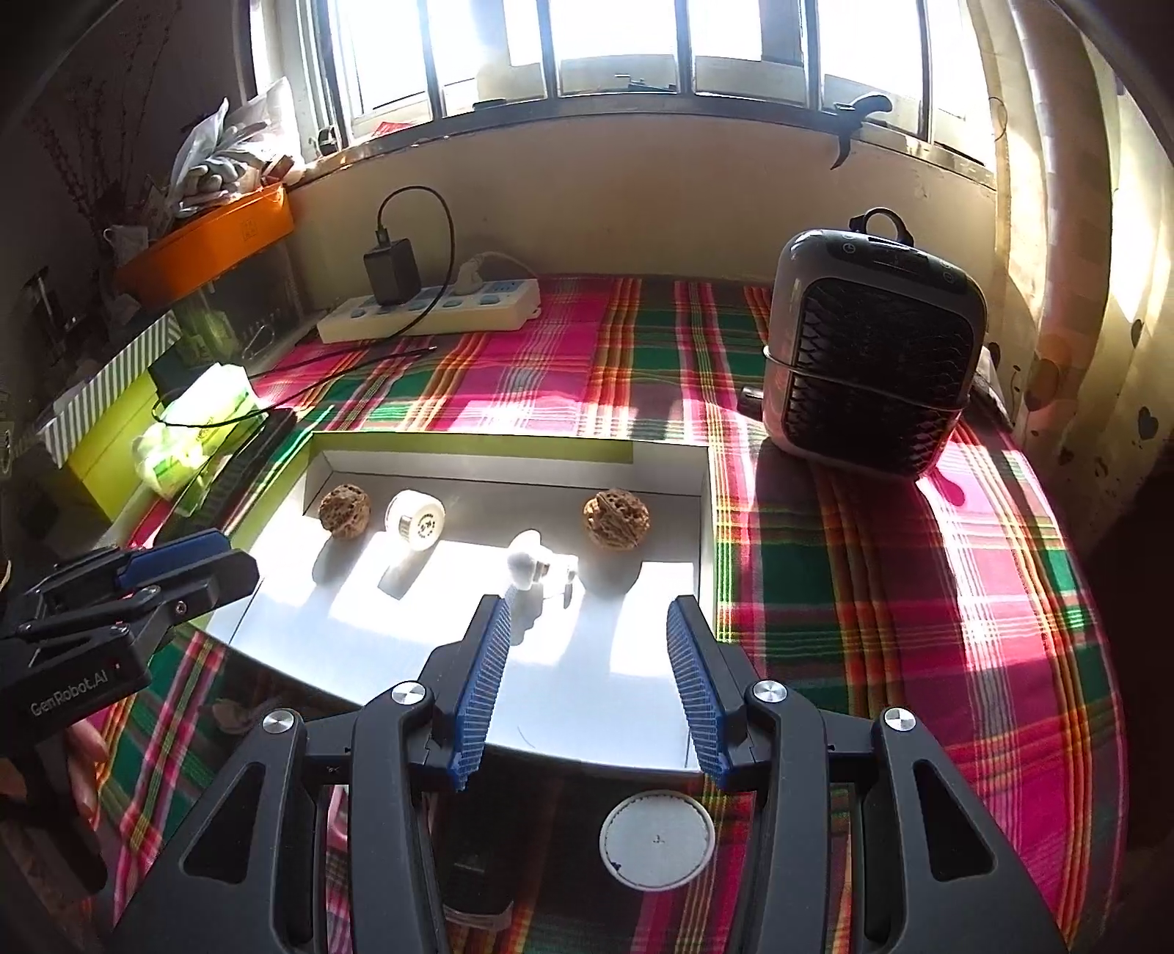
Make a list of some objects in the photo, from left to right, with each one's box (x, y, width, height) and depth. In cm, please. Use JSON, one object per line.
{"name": "white shallow box", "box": [207, 434, 506, 339], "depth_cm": 17.1}
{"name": "white power strip", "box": [317, 279, 223, 64], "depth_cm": 37.9}
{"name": "black power adapter", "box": [364, 226, 57, 80], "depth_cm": 39.1}
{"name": "small white plastic object", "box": [385, 489, 60, 63], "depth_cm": 21.0}
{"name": "small white plastic object", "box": [506, 529, 48, 62], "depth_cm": 18.8}
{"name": "white round disc", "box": [599, 790, 116, 102], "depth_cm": 10.2}
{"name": "black portable heater", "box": [762, 208, 224, 271], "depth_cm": 17.7}

